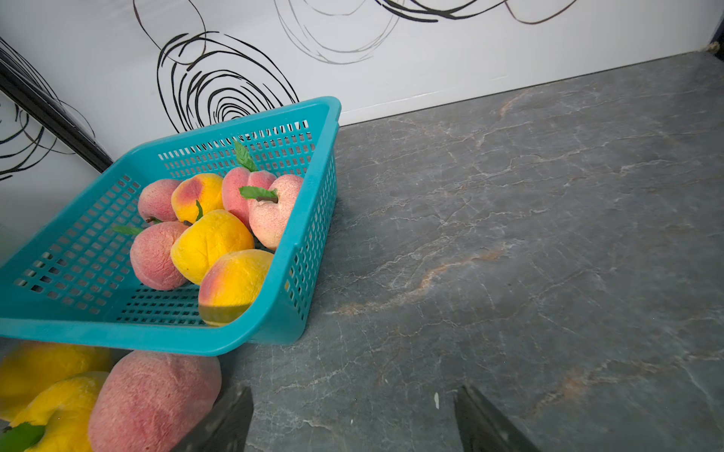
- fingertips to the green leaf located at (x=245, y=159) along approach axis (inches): 10
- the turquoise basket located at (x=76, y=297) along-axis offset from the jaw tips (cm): 17
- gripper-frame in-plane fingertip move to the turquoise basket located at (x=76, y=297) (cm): left 34, down 12
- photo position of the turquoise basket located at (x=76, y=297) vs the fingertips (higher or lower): higher
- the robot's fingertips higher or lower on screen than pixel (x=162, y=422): higher
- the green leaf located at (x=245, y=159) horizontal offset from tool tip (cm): left 14
